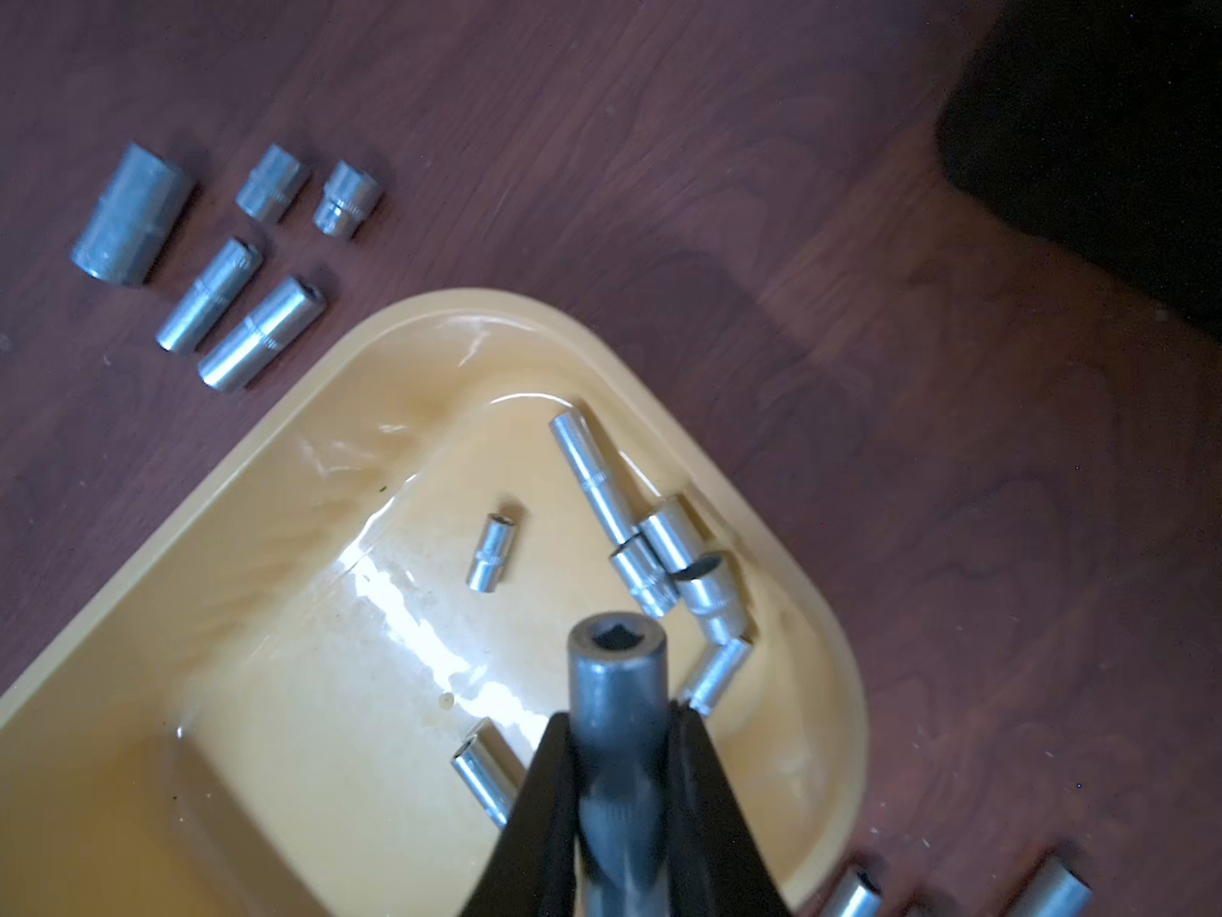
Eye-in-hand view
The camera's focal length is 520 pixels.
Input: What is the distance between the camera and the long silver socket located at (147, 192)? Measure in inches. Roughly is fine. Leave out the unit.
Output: 7
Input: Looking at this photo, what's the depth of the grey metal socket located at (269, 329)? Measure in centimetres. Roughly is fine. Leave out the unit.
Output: 18
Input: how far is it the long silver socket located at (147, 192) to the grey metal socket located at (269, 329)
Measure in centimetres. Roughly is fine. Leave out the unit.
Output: 6
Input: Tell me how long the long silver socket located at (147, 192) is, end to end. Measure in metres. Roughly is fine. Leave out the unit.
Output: 0.05
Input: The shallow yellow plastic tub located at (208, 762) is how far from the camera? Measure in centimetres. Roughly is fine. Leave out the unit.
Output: 19
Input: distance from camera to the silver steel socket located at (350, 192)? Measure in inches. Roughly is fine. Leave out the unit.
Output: 7
